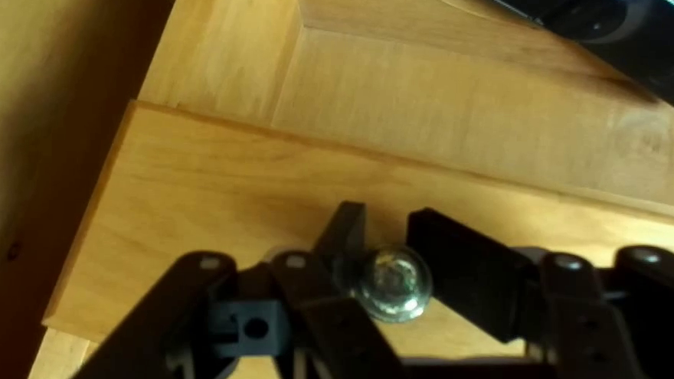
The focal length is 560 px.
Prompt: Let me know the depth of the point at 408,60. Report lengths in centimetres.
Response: Approximately 36.2 centimetres.

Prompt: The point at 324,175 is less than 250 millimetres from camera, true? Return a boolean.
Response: True

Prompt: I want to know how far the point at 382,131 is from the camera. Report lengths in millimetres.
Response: Approximately 352 millimetres.

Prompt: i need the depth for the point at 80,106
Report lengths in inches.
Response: Approximately 12.4 inches.

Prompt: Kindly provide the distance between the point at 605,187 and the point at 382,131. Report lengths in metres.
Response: Approximately 0.130 metres.

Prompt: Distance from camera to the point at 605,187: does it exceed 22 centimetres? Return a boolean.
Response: True

